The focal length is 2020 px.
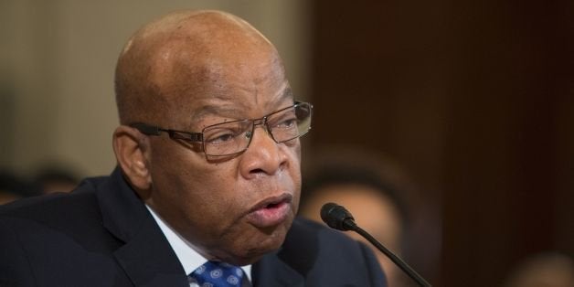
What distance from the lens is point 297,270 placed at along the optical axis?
461cm

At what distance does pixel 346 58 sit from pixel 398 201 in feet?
7.94

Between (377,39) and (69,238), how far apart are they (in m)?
5.75

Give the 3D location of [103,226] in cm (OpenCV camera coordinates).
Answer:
(-39, 18, 429)

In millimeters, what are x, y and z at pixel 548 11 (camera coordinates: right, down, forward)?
(1254, -633, 9672)

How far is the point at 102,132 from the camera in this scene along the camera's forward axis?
9539 mm

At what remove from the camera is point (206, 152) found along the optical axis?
3979mm

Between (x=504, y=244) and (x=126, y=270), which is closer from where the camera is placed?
(x=126, y=270)

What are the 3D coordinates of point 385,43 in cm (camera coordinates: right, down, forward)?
(48, -48, 977)

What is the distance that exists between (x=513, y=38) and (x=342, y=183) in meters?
2.25

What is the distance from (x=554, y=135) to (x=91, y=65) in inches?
87.8

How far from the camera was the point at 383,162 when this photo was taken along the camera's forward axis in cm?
957

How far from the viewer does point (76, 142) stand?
31.3 ft

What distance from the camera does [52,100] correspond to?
31.1ft

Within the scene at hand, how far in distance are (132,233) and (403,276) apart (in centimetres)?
282

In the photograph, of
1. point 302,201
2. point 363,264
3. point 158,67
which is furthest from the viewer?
point 302,201

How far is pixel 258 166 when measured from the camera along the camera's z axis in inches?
155

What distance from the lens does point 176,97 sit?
3992mm

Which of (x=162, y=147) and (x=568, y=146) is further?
(x=568, y=146)

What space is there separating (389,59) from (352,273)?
5.15 m

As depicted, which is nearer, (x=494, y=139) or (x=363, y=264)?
(x=363, y=264)

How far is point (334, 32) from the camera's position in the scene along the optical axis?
984 centimetres

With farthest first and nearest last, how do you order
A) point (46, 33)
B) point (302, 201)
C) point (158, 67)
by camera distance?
point (46, 33)
point (302, 201)
point (158, 67)
